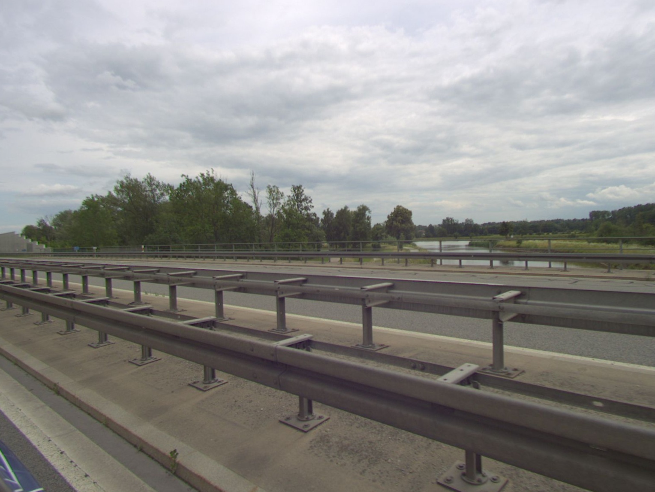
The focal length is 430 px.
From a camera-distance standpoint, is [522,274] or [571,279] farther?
[522,274]

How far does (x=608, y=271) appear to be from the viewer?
47.8ft

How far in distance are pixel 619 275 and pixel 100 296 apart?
580 inches

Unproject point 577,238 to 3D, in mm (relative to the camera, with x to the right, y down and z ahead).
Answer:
(9173, -290, 15421)

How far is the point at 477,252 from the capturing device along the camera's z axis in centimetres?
1676

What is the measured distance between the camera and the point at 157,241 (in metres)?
77.9

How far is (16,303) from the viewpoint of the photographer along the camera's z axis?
10.6 metres

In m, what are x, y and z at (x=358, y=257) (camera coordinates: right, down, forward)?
(1.51, 0.54, 20.87)

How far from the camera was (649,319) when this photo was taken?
267 centimetres

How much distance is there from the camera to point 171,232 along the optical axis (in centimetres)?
8063

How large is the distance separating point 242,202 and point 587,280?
55.1 metres

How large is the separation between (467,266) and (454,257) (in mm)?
1104

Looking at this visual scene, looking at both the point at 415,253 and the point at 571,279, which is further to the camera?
the point at 415,253

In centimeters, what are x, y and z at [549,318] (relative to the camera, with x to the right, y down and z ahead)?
(178, 56, 338)

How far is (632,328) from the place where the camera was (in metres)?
3.09

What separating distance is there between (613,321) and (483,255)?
1440 centimetres

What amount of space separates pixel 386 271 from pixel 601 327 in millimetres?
15090

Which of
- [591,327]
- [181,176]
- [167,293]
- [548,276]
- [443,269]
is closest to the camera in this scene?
[591,327]

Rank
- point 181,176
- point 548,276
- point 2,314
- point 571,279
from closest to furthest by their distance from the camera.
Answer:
point 2,314 → point 571,279 → point 548,276 → point 181,176

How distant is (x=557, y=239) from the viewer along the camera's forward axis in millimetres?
15895

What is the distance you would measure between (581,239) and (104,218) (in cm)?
7512

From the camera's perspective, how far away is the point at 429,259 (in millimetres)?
18272

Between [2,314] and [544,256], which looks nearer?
[2,314]
